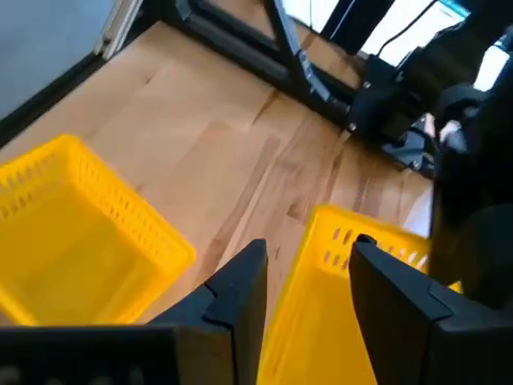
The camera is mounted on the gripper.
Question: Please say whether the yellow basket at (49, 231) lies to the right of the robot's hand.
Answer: no

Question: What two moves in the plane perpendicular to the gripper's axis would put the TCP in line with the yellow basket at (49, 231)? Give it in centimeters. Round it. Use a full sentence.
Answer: The alignment correction needed for the yellow basket at (49, 231) in the gripper frame is 21 cm left and 8 cm down.

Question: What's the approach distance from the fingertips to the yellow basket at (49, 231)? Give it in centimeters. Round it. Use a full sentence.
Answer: For the fingertips to be even with the yellow basket at (49, 231), the arm must advance 17 cm.

